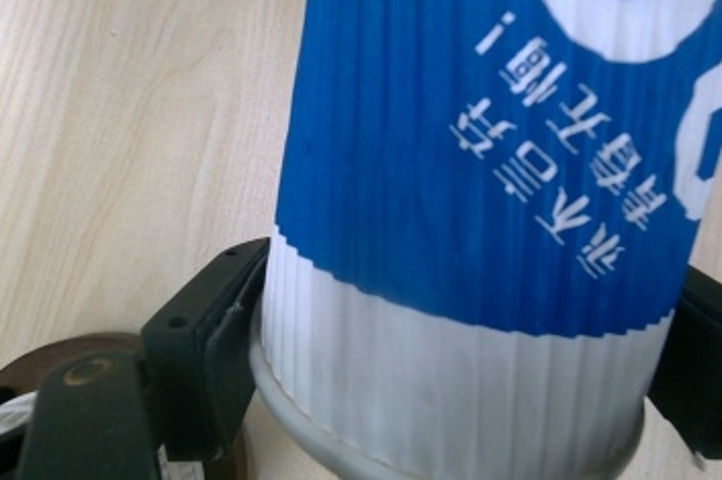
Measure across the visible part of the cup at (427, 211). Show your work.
Actual size ≈ 5.3 cm
Endpoints: (279, 188), (690, 252)
Apparent size = sqrt((690 - 279)^2 + (252 - 188)^2) = 416 px
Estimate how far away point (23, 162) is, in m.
0.179
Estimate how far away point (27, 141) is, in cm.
18.0
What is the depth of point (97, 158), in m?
0.180
